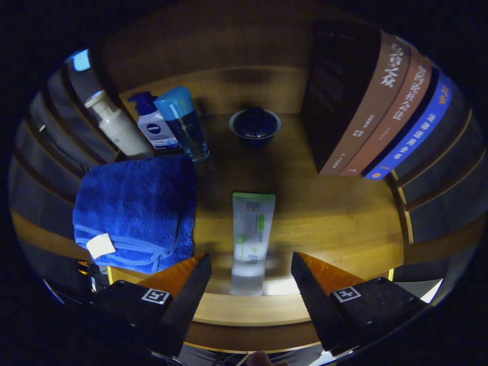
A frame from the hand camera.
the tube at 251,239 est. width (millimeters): 40
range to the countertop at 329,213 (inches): 8.3
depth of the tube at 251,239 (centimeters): 17.9
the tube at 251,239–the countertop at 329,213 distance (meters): 0.115
